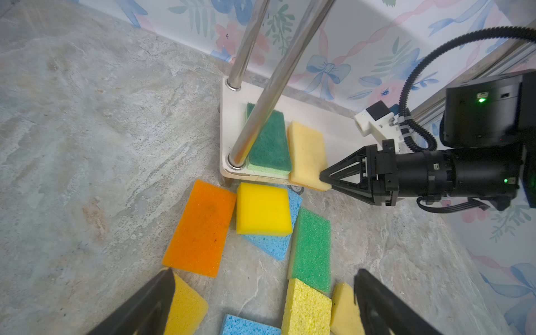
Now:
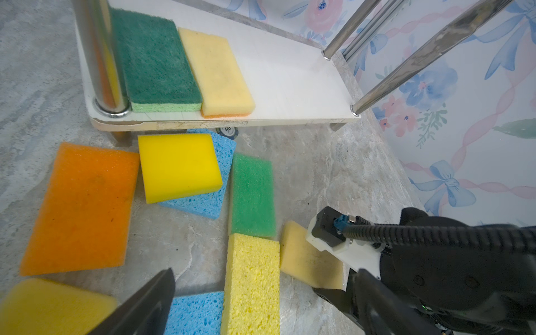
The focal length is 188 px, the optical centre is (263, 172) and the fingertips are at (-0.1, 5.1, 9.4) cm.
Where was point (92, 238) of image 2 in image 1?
[203, 250]
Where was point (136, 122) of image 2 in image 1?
[246, 175]
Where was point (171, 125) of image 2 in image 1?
[265, 179]
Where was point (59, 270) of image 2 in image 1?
[181, 267]
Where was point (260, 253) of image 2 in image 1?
[314, 304]
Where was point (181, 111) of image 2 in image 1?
[274, 173]
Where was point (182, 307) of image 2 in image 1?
[249, 330]
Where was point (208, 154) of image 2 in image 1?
[284, 204]
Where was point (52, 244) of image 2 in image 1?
[181, 247]
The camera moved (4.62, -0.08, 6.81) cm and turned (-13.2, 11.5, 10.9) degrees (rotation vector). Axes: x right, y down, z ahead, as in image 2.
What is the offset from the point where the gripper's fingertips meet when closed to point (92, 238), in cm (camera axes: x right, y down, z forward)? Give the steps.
Match in image 1: (203, 250)
Lens distortion: small
Corrected for the turn = (203, 250) rotated by (13.2, -11.5, -10.9) degrees = (177, 220)
Disparity in x = 177 - 92 = 85 px
Pixels from centre = 177 - 263 = -86 px
Depth = (focal length × move right - pixels from centre × move ahead) / disparity = (188 × 4.62 - (-86) × 6.81) / 85 = (868.56 - (-585.66)) / 85 = 1454.22 / 85 = 17.1 cm
Right of the camera ≈ -15.6 cm
Down from the camera ≈ 5.6 cm
Offset = (right, down, depth) - fingertips = (-15.6, 5.6, 17.1) - (-0.1, 5.1, 9.4) = (-15.5, 0.5, 7.7) cm
Is that point where the fingertips would close? no
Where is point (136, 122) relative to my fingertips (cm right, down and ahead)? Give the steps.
Match in image 1: (246, 175)
Lens distortion: small
Corrected for the turn = (246, 175) rotated by (13.2, -11.5, -10.9) degrees = (203, 138)
Disparity in x = 203 - 136 = 67 px
Pixels from centre = 203 - 263 = -60 px
Depth = (focal length × move right - pixels from centre × move ahead) / disparity = (188 × 4.62 - (-60) × 6.81) / 67 = (868.56 - (-408.6)) / 67 = 1277.16 / 67 = 19.1 cm
Right of the camera ≈ -12.9 cm
Down from the camera ≈ -4.7 cm
Offset = (right, down, depth) - fingertips = (-12.9, -4.7, 19.1) - (-0.1, 5.1, 9.4) = (-12.8, -9.8, 9.7) cm
Is that point where the fingertips would close? no
